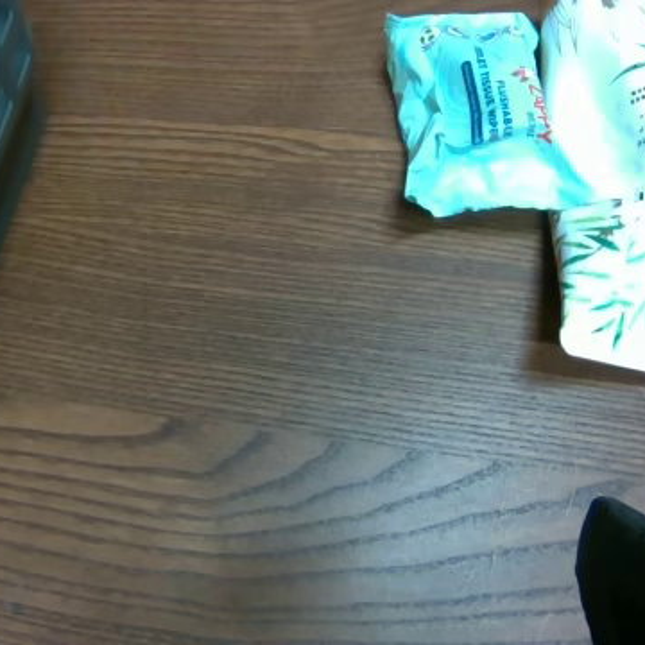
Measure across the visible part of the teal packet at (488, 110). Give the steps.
Physical size ≈ 6.6 cm
Opposite edges: (399, 122), (545, 103)
Apparent size = √((545 − 399)² + (122 − 103)²) = 147 px
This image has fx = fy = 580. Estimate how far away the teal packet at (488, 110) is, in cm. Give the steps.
Distance = focal length × physical size ÷ apparent size = 580 × 6.6 ÷ 147 = 26.0 cm
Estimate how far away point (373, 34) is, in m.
0.33
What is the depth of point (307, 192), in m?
0.29
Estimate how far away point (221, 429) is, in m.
0.25
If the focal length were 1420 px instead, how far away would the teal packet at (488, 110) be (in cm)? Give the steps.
Distance = focal length × physical size ÷ apparent size = 1420 × 6.6 ÷ 147 = 63.8 cm
